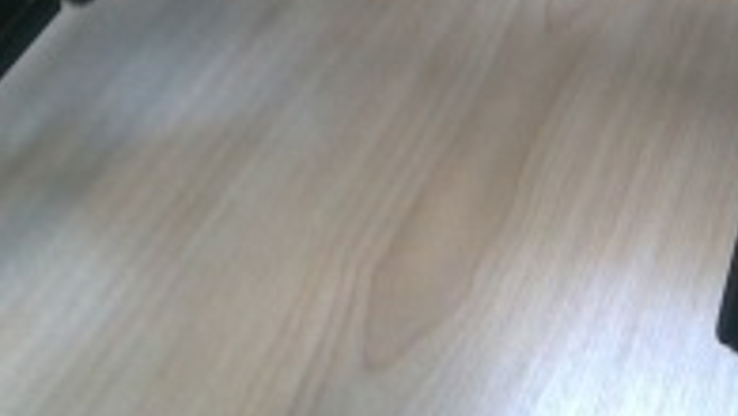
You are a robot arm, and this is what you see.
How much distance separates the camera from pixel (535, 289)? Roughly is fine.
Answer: 0.22 m.
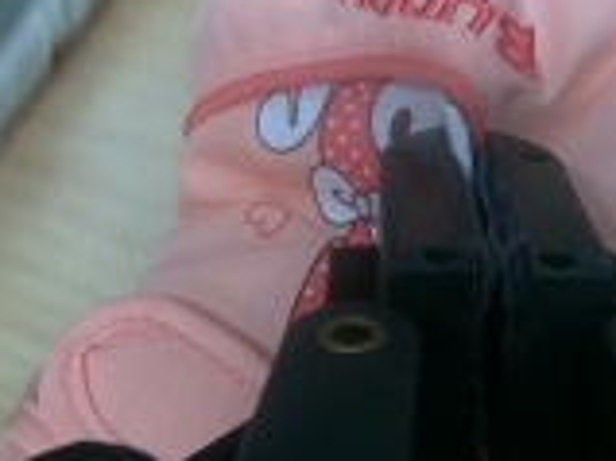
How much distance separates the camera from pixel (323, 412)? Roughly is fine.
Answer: 0.06 m.
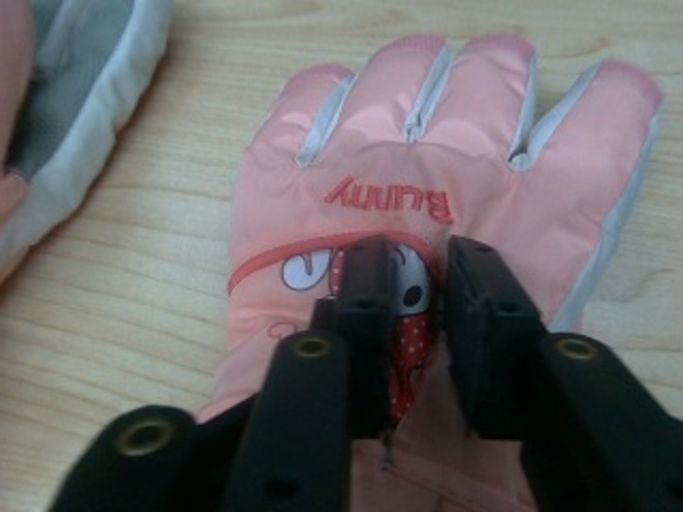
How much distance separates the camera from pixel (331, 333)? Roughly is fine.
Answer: 0.07 m.
